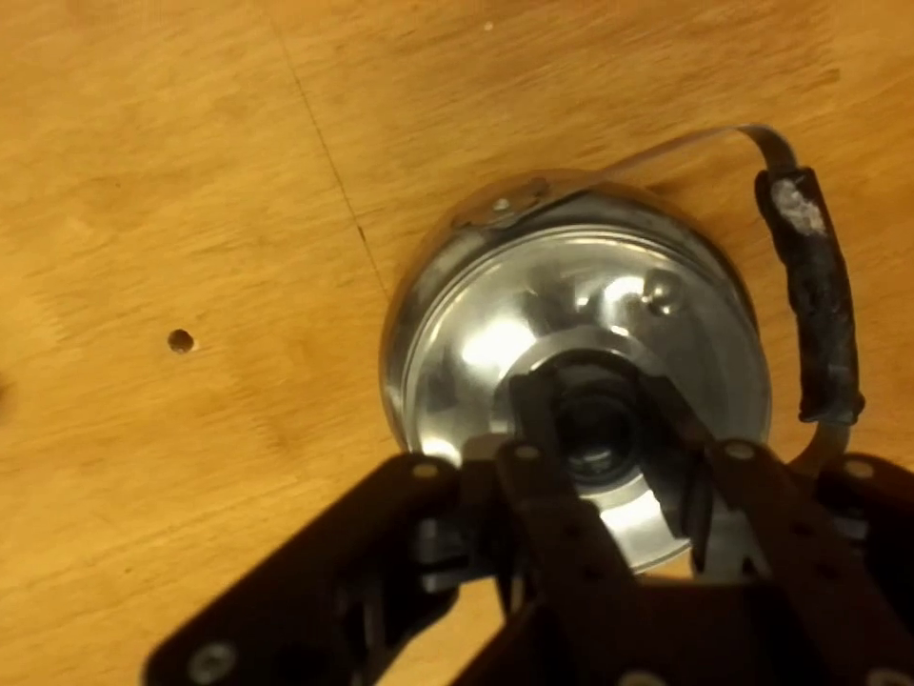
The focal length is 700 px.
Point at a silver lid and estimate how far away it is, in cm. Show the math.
Location: (602, 277)
Endpoints: (384, 339), (749, 311)
Span in pixels = √((749 − 384)² + (339 − 311)²) = 366 px
Physical span ≈ 9.7 cm
Distance = focal length × physical span ÷ span in pixels = 700 × 9.7 ÷ 366 = 18.6 cm
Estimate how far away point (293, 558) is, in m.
0.098
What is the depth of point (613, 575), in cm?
8.8
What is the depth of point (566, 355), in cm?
17.7
